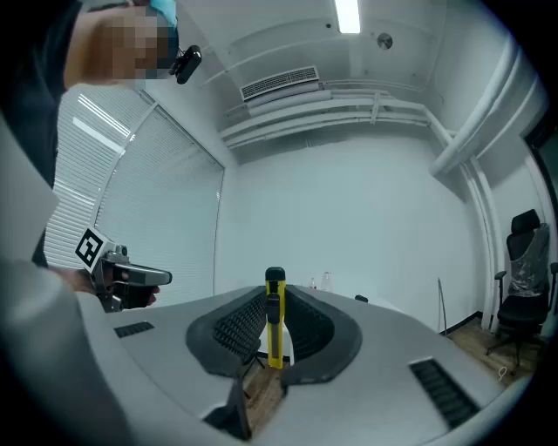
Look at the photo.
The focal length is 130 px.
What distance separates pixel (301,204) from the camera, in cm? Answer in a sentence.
The camera sees pixel (301,204) at a depth of 155 cm.

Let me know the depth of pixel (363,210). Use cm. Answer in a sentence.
Pixel (363,210) sits 131 cm from the camera.

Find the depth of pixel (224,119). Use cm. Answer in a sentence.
Along the camera's viewing axis, pixel (224,119) is 171 cm out.

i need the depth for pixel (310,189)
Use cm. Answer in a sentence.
Along the camera's viewing axis, pixel (310,189) is 156 cm out.

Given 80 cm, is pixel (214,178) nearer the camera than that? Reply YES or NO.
NO

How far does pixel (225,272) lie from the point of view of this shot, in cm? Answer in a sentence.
In camera coordinates, pixel (225,272) has a depth of 146 cm.

